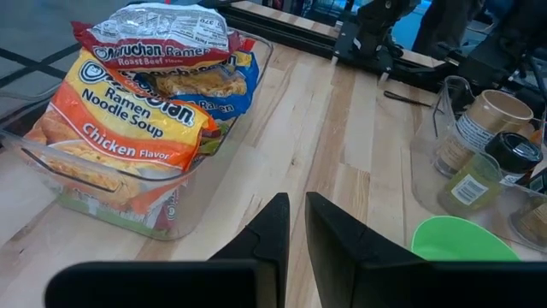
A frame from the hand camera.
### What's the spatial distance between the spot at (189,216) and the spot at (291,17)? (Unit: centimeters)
59.1

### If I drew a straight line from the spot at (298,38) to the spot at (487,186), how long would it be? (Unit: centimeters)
45.4

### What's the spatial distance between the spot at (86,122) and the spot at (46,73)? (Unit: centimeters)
198.5

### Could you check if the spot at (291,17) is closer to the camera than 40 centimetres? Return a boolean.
false

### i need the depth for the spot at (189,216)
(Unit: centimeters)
28.0

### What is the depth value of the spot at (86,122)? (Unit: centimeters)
21.9

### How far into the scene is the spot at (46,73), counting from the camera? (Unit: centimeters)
168.0

